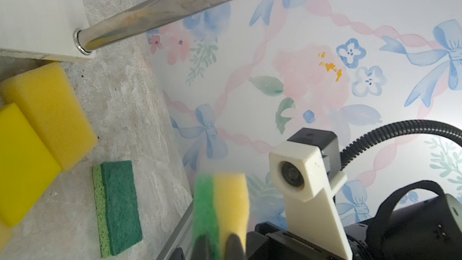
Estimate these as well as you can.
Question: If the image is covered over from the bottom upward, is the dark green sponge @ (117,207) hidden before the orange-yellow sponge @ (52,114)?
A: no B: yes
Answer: B: yes

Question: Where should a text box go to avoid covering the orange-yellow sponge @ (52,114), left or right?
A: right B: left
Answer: A: right

